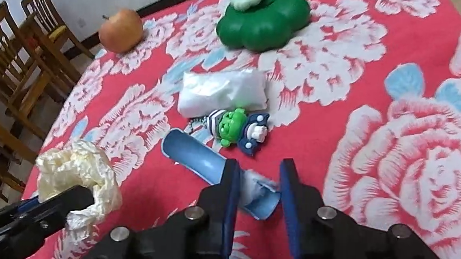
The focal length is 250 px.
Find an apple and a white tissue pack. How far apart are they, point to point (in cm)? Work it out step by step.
Apple: pixel (121, 31), depth: about 31.0 cm
White tissue pack: pixel (223, 91), depth: about 17.5 cm
Difference across the image: about 19.6 cm
Depth difference = 31.0 - 17.5 = 13.5 cm
Distance = sqrt(difference across the image^2 + depth difference^2) = sqrt(19.6^2 + 13.5^2) = 23.8 cm
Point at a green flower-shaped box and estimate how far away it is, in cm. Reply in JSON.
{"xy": [263, 22], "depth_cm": 21.7}
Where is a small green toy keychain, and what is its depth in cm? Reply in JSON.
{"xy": [241, 128], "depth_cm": 16.4}
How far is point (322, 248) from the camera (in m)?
0.07
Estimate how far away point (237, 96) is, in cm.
17.2
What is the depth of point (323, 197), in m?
0.13
